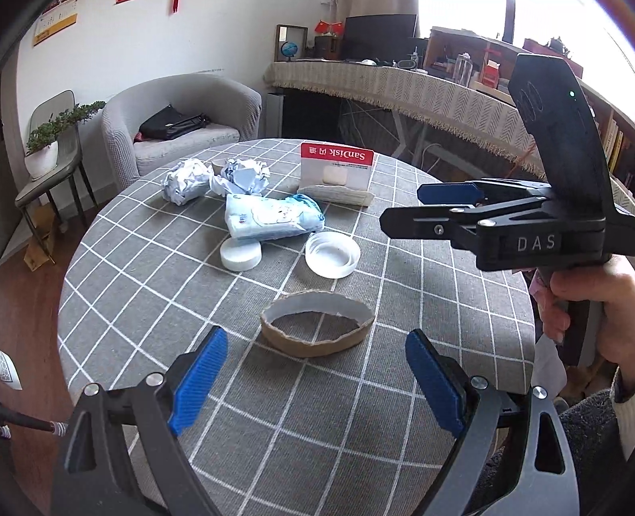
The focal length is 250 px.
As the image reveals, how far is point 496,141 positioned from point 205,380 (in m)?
0.860

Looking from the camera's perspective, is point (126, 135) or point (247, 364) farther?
point (126, 135)

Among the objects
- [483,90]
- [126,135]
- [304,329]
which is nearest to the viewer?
[304,329]

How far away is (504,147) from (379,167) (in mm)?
552

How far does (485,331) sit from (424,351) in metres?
0.103

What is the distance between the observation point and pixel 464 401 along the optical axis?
60 mm

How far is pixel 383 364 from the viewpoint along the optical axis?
5.13 inches

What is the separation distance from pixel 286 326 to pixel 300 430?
0.208 ft

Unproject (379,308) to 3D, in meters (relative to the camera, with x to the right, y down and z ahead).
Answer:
(0.042, 0.034, 0.159)

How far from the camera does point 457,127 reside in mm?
639

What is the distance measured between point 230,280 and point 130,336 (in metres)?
0.083

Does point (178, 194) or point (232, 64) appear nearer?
point (178, 194)

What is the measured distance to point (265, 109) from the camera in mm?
1443

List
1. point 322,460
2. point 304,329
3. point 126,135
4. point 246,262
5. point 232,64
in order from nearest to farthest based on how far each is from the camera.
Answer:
point 322,460 → point 304,329 → point 246,262 → point 126,135 → point 232,64

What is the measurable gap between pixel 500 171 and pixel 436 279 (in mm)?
967

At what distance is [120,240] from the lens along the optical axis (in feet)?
0.589

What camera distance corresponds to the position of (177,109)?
1.029 metres

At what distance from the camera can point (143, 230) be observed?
193 millimetres

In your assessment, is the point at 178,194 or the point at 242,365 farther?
the point at 178,194

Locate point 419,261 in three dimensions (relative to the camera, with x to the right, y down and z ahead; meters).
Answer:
(0.088, 0.003, 0.199)

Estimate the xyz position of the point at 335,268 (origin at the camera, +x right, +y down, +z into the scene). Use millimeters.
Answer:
(13, 8, 179)

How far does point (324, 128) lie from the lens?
1.570 metres

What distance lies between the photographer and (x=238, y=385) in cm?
11.3
